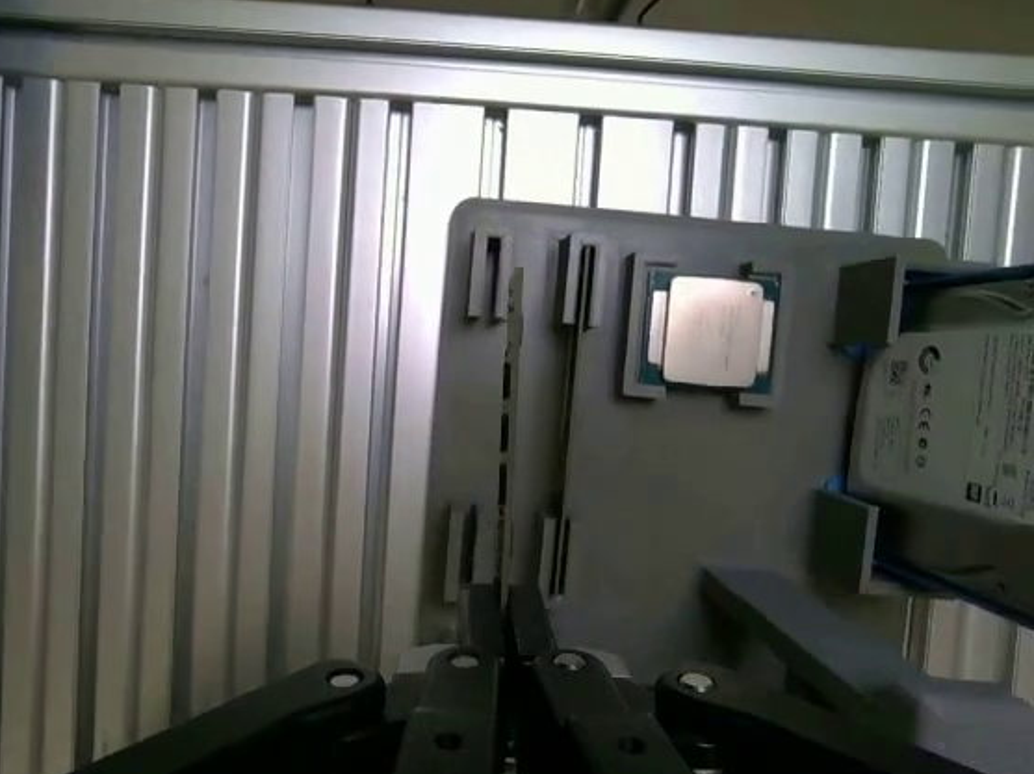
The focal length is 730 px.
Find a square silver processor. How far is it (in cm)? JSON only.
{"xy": [713, 340], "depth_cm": 28.3}
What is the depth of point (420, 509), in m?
0.306
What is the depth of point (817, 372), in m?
0.297
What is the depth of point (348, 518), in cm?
30.6
